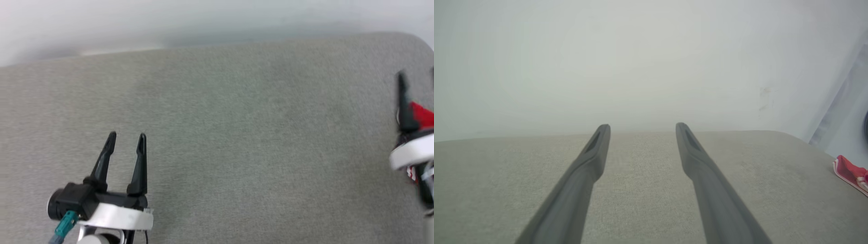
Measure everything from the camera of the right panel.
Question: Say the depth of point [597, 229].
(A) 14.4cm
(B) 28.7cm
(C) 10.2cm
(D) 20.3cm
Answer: D

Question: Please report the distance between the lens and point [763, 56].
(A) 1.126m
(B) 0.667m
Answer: B

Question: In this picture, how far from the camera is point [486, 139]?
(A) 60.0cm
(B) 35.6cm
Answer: B

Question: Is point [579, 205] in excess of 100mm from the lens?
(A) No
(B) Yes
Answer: A

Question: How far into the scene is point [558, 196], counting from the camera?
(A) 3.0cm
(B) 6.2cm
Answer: B

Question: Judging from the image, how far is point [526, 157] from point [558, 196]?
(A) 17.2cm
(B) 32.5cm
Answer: B

